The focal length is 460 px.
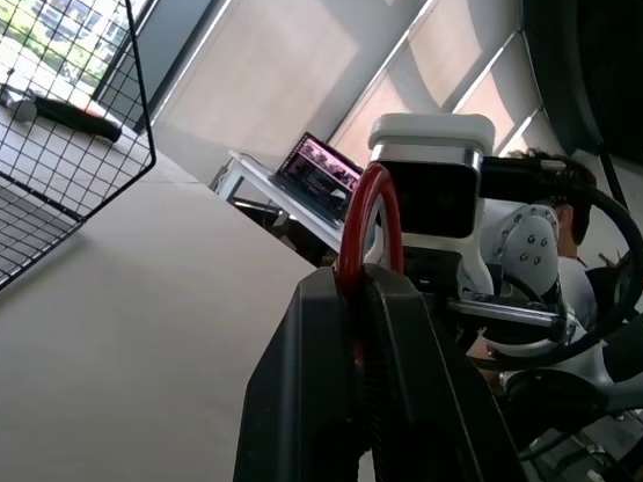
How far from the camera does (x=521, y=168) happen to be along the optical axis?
16.6 cm

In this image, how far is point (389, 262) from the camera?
0.408ft

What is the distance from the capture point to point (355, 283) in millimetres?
86

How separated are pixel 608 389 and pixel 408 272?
0.257 meters

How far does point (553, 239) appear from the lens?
0.867ft

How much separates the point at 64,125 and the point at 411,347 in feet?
1.920

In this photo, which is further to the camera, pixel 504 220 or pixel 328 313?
pixel 504 220

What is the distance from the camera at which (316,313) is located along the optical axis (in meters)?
0.073

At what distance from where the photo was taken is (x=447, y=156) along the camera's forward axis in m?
0.163

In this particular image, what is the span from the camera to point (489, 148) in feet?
0.550

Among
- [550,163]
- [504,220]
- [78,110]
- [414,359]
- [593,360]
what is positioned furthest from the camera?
[78,110]

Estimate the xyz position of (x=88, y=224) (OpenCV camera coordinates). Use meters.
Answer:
(-0.181, -0.013, 0.347)

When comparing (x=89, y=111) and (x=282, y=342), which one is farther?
(x=89, y=111)

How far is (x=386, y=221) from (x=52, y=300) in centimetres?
20.9

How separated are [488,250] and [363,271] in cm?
18.6

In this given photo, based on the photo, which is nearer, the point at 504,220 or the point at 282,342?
the point at 282,342

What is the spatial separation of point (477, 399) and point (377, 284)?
2.6 centimetres

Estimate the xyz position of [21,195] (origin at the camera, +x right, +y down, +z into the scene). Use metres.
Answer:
(-0.216, -0.033, 0.319)

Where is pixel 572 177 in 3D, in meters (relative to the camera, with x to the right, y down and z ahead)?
(0.090, -0.023, 0.165)

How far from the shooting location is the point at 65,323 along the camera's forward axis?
234mm

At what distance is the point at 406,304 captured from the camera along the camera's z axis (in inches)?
2.97

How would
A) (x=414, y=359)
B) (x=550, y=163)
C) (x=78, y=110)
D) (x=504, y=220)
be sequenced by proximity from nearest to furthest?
(x=414, y=359), (x=550, y=163), (x=504, y=220), (x=78, y=110)

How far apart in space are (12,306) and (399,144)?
20.1 centimetres
